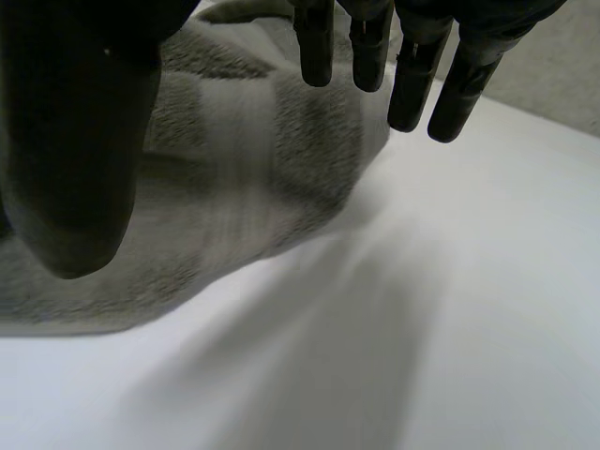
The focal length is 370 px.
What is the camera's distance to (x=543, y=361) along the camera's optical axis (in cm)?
28.2

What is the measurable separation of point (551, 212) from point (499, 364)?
0.750 ft

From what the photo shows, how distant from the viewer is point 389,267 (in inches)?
12.73

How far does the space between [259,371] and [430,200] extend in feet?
0.84

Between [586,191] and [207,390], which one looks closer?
[207,390]

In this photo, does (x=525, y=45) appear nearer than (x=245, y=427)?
No

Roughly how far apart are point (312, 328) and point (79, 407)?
0.507 feet

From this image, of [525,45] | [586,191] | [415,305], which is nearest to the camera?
[415,305]

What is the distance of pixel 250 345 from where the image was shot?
0.842 ft

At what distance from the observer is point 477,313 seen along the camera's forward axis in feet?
1.00

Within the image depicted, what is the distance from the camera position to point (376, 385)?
0.25 metres

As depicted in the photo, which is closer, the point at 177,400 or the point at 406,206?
the point at 177,400

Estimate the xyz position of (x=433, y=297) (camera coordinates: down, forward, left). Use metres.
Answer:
(0.063, 0.308, -0.114)

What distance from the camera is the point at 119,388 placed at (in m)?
0.23

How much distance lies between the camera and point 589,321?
12.46 inches

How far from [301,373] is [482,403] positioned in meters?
0.13

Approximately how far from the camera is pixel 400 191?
15.66 inches

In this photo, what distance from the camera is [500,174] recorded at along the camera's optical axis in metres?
0.46

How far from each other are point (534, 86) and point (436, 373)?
56.9cm

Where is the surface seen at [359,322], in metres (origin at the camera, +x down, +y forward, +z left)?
(0.077, 0.283, -0.048)

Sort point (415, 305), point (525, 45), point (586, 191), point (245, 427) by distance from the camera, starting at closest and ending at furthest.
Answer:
point (245, 427) < point (415, 305) < point (586, 191) < point (525, 45)

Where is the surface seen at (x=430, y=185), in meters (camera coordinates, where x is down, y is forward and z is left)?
(-0.041, 0.415, -0.151)

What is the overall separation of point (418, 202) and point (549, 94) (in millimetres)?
408
